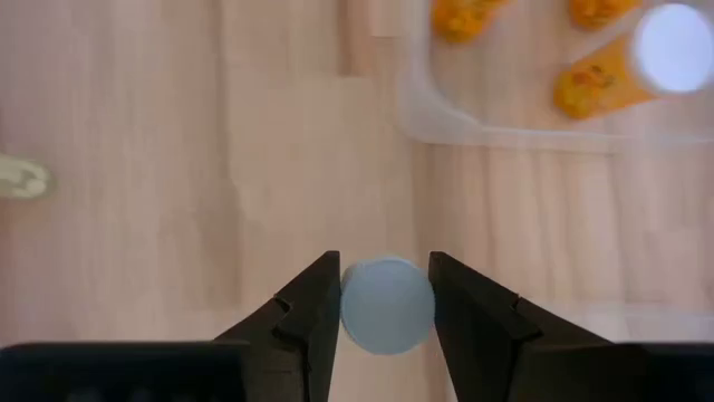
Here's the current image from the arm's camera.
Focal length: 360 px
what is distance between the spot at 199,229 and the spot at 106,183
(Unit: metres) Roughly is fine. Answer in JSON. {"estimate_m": 0.06}
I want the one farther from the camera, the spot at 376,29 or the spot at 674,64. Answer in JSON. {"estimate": "spot at 376,29"}
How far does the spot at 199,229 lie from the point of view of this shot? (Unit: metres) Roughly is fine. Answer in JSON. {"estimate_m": 0.22}
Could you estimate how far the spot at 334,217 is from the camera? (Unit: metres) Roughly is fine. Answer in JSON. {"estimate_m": 0.23}
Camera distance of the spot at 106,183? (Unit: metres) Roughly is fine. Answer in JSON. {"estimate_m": 0.21}
